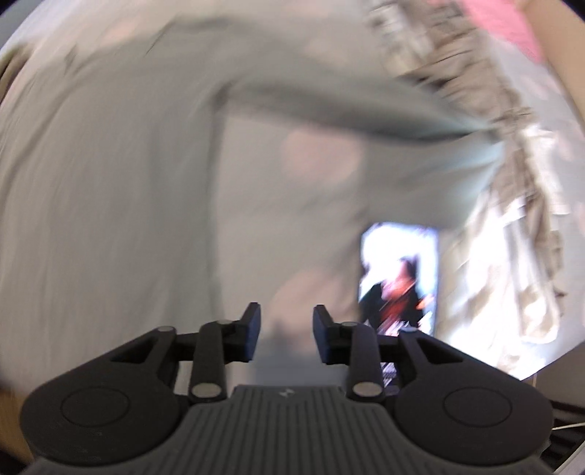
The distance between the lens and the spot at pixel (512, 350) is 8.9 in.
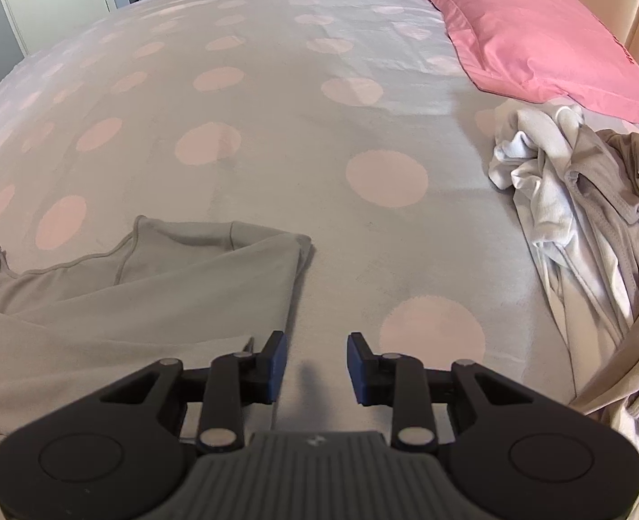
The distance between the lens and the spot at pixel (601, 266) is 6.6 in.
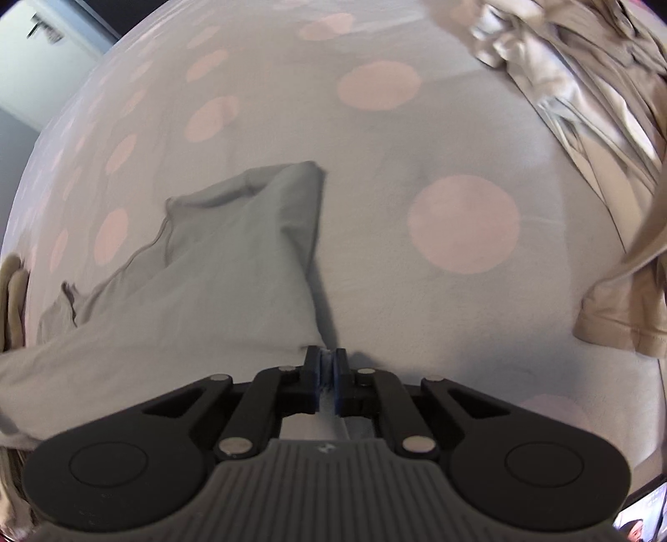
The distance between the lens and the spot at pixel (103, 379) is 9.4 in.
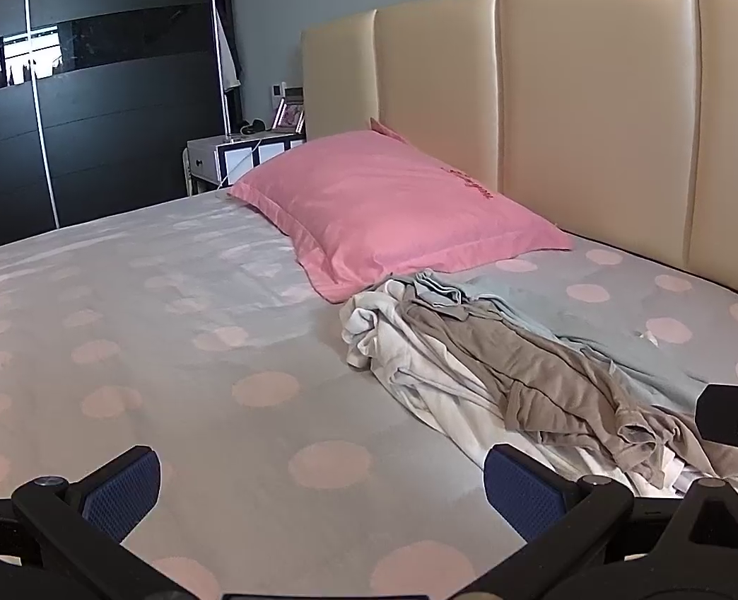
The distance between the lens and the spot at pixel (254, 187) is 50.9 in.
